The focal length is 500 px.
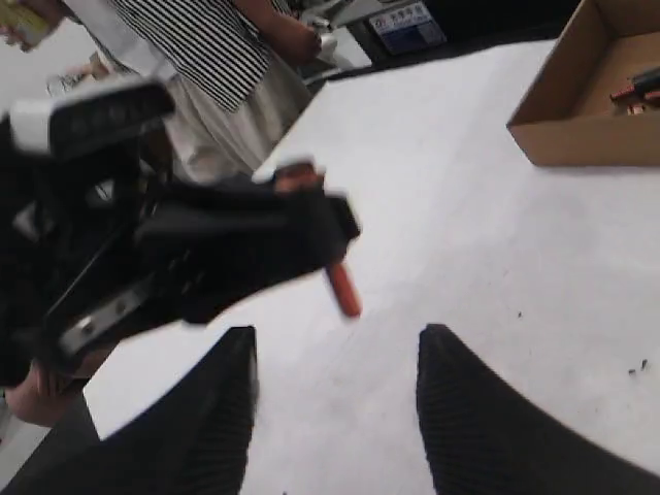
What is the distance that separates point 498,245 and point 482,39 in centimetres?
32.5

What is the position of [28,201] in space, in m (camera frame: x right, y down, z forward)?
(-0.119, -0.009, 0.198)

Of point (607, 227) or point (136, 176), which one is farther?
point (607, 227)

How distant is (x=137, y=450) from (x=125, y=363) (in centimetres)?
63.0

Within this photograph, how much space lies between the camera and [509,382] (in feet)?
0.987

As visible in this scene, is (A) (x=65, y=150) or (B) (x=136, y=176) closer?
(A) (x=65, y=150)

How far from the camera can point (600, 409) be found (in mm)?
261

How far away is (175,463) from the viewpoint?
0.224 feet

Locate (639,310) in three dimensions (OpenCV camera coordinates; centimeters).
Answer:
(16.7, 4.8, 27.9)

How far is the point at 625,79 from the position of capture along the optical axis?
39.0 centimetres

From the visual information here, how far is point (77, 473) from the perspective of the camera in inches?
2.55

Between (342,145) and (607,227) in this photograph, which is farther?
(342,145)

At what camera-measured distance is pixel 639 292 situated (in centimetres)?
28.6

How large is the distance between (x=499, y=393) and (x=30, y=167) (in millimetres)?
186

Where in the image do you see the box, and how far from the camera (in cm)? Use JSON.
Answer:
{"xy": [608, 102], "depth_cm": 38.5}

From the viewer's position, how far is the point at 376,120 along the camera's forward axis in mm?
623

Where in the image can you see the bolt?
(342, 288)

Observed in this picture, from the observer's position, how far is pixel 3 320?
0.661ft
